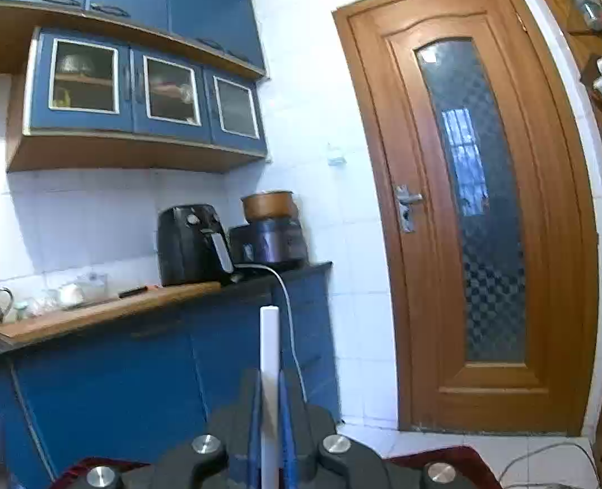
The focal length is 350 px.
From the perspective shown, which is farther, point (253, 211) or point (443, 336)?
point (253, 211)

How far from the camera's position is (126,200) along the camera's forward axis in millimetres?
1280

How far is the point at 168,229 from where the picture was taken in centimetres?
117.2

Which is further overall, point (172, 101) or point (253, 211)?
point (253, 211)

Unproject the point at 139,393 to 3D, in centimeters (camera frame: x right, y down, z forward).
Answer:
(-37.8, 34.5, 69.0)

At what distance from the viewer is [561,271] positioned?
3.273 ft

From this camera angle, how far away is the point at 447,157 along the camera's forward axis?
1.218 meters

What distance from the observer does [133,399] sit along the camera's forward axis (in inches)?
26.41

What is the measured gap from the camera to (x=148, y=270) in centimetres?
132.5

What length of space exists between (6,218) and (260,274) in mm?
947

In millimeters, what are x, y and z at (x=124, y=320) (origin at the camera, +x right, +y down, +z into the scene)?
(-401, 166, 695)

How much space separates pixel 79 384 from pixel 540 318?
1.458 m

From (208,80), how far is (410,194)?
3.148 feet

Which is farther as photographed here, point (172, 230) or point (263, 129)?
point (263, 129)

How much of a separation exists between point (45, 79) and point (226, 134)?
2.582 feet

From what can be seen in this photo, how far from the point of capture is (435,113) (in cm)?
122.0

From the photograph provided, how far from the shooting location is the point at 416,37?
3.959ft
